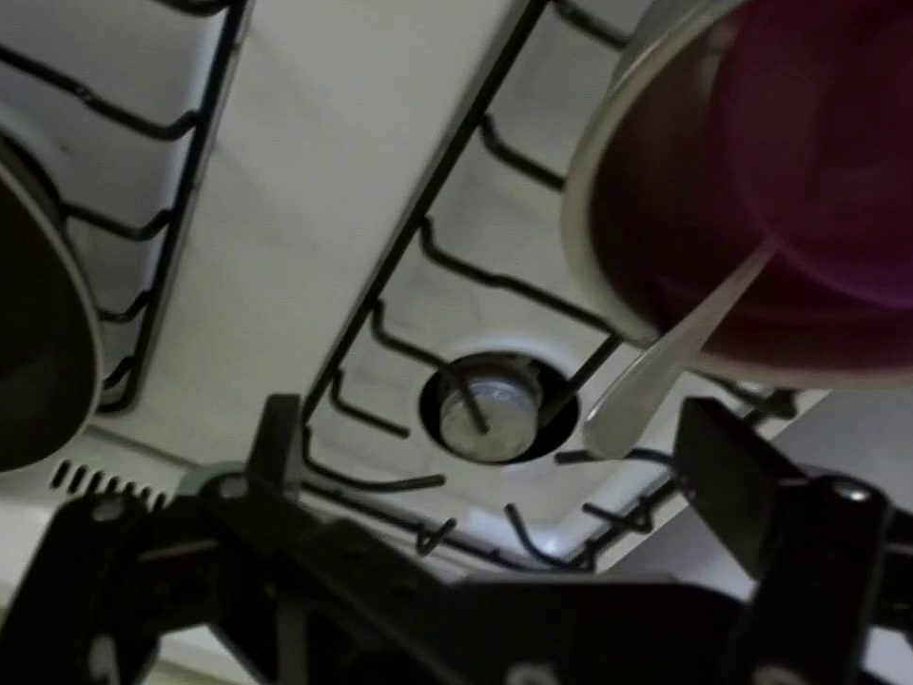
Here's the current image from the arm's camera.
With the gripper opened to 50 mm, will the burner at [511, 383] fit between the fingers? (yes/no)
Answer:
no
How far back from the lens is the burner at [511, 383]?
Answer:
Roughly 0.423 m from the viewpoint.
